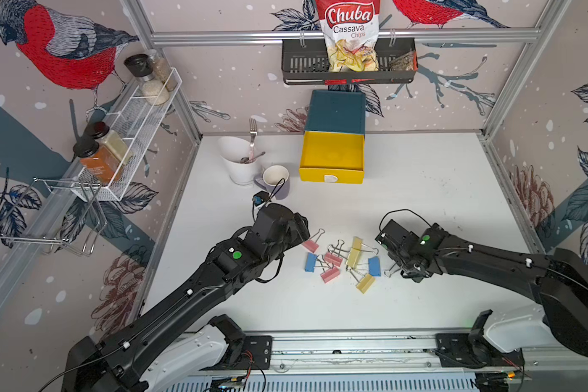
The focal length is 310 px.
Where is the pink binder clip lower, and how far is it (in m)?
(326, 275), 0.862 m
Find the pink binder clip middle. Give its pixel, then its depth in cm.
(333, 257), 90.0 cm
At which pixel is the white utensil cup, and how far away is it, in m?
(235, 152), 1.053 m
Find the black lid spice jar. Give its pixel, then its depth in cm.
(154, 91), 84.2 cm
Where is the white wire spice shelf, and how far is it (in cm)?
(140, 109), 86.5 cm
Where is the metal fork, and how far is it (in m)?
(253, 124), 1.040 m
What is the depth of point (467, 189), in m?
1.07
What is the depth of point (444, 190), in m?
1.06
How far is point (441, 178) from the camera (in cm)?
108.8
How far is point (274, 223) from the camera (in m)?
0.57
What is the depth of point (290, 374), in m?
0.72
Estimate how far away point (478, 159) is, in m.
1.15
